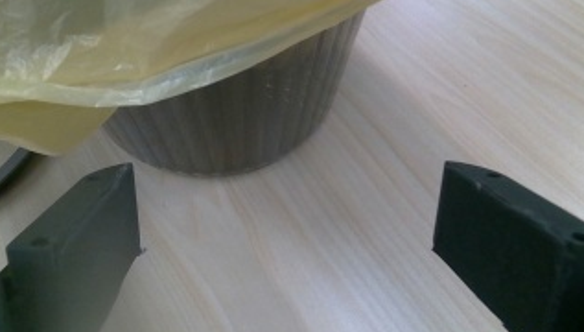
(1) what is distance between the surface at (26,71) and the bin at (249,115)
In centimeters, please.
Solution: 10.1 cm
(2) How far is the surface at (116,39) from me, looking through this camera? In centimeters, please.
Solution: 12.9 cm
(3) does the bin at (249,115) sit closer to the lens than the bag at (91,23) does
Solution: No
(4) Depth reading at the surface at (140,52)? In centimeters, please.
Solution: 13.0 cm
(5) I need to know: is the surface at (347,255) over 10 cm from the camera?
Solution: Yes
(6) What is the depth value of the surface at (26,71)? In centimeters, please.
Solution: 12.4 cm
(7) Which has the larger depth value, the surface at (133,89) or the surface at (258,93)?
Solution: The surface at (258,93)
